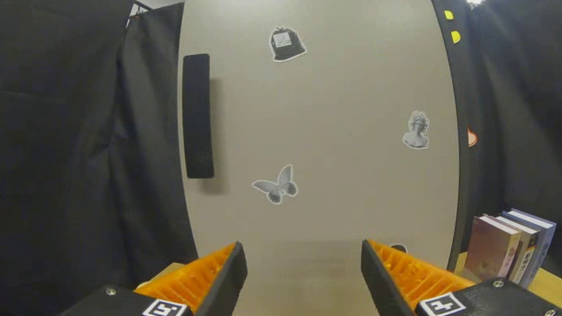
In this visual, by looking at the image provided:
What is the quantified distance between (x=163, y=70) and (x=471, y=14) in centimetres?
159.1

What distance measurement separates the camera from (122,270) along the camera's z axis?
2.691 feet

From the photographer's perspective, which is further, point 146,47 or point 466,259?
point 146,47

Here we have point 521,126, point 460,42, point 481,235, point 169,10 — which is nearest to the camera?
point 481,235

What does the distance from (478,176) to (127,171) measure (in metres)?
1.41

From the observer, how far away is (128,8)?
3.447 ft

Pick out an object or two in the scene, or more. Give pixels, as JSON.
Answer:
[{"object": "cabinet door", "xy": [318, 100]}]

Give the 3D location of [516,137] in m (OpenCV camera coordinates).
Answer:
(0.937, -0.067, 0.730)

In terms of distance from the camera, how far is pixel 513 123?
744mm

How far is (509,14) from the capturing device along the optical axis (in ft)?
2.13

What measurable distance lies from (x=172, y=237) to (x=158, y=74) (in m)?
0.80

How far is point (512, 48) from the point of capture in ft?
2.29

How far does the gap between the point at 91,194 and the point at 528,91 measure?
1.78 m

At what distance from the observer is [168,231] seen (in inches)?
36.03

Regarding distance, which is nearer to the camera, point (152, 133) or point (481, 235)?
point (481, 235)

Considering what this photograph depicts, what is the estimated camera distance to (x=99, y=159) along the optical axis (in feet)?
2.86

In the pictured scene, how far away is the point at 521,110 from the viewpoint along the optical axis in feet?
2.31

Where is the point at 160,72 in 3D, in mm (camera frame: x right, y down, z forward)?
(-556, -427, 1034)
